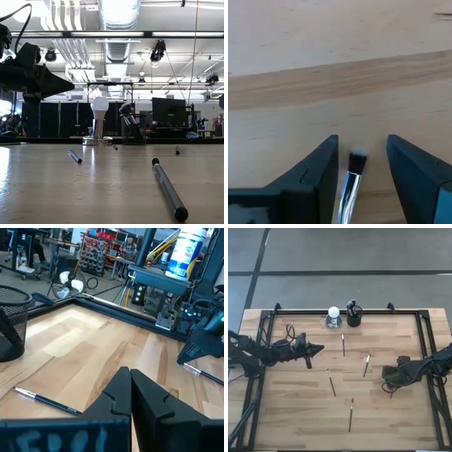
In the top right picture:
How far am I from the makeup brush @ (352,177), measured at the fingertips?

21 mm

